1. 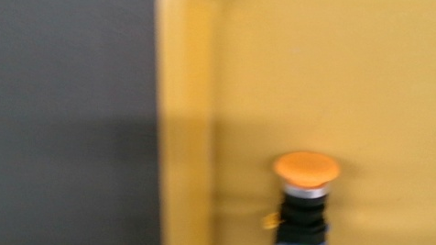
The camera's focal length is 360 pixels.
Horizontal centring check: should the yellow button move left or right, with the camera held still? left
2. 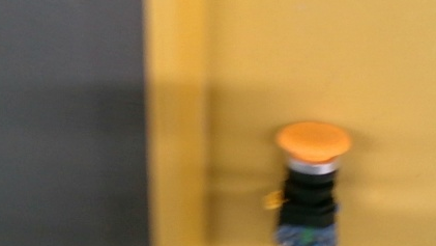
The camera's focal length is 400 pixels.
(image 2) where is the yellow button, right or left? right
